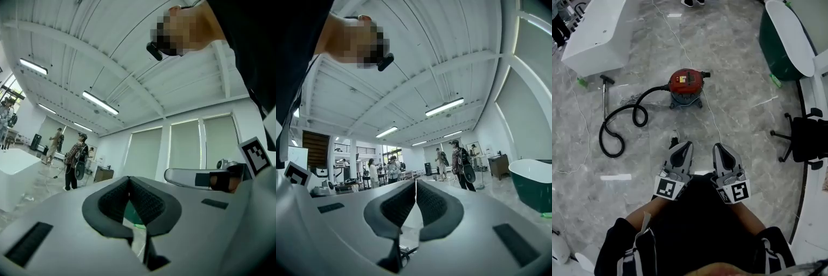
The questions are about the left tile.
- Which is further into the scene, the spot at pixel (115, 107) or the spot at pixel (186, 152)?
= spot at pixel (115, 107)
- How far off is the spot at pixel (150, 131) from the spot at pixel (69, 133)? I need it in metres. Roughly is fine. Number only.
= 5.2
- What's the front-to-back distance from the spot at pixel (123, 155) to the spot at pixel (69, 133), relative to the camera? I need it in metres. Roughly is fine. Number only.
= 1.1
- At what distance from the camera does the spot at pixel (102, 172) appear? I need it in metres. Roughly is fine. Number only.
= 2.9
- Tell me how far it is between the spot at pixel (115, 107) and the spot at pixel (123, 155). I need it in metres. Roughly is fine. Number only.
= 1.9
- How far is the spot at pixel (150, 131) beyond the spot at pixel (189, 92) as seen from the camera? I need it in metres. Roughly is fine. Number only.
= 1.3
